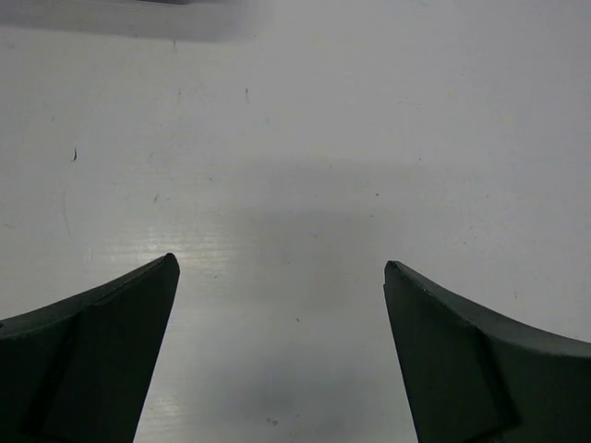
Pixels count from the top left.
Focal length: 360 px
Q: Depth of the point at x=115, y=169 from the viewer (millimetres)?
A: 320 mm
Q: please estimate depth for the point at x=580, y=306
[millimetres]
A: 366 mm
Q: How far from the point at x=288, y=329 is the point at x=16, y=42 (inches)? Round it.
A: 14 in
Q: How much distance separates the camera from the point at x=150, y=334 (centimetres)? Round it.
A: 12 cm
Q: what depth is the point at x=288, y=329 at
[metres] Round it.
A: 0.31 m
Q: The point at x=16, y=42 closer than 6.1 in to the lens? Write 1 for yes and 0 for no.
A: 0
